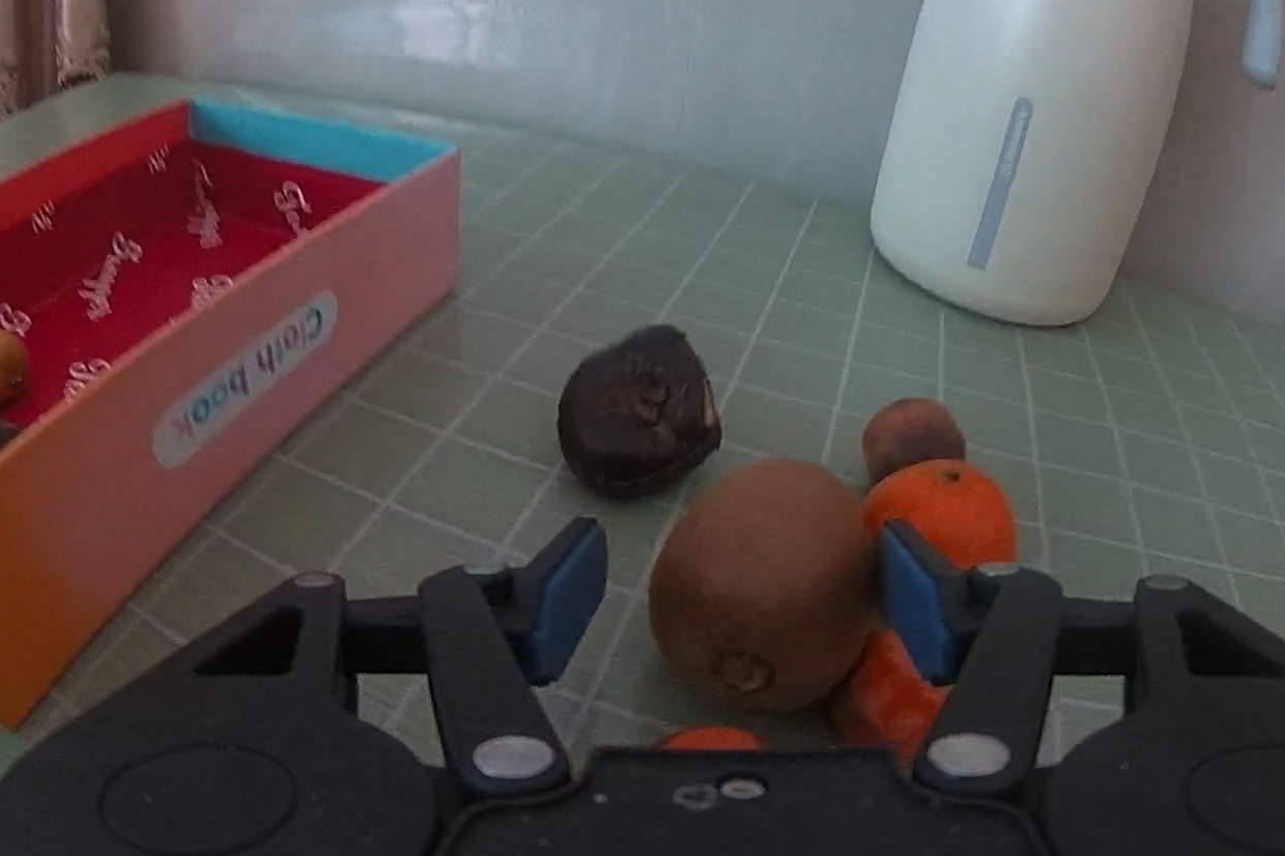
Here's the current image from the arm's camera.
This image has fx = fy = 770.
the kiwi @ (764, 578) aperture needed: 5 centimeters
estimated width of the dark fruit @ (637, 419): 5 centimeters
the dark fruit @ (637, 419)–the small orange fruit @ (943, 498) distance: 8 centimeters
